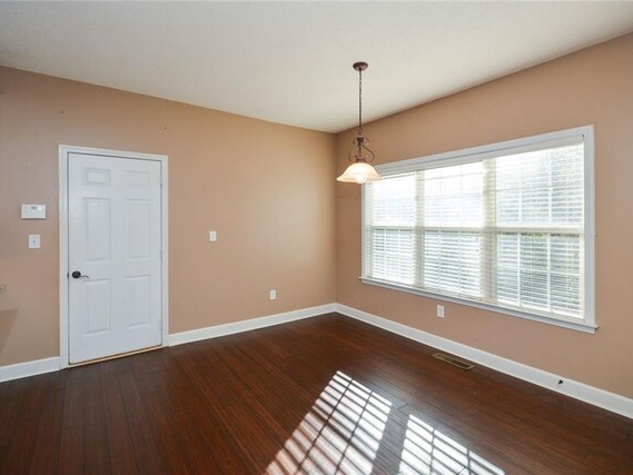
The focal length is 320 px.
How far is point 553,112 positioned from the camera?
2.80 m

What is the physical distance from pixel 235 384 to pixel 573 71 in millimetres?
3952

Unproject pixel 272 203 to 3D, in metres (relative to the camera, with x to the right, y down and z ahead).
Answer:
(-0.63, -0.49, 4.62)

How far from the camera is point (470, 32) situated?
95.5 inches

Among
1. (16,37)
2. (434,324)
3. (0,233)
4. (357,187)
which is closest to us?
(16,37)

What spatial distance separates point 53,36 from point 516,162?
4.01 m

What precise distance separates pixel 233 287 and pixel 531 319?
3341mm

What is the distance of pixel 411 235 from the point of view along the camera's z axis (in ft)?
13.5

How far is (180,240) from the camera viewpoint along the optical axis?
12.7ft

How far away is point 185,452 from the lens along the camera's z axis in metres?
2.09

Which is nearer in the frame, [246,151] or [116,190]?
[116,190]

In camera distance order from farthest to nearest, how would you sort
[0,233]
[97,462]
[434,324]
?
[434,324] > [0,233] > [97,462]

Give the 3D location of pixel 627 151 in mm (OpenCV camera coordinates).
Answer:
(2339, -643, 2425)

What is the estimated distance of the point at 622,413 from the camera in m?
2.44

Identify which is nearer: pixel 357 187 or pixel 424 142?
pixel 424 142

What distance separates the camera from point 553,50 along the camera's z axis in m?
2.66

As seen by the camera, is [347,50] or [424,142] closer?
[347,50]

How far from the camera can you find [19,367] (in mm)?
3044

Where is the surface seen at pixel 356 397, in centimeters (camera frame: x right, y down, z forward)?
(34, 134, 272)

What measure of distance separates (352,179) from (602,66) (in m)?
2.13

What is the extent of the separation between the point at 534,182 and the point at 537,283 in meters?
0.90

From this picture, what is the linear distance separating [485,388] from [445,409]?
57 cm

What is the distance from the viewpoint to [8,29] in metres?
2.40
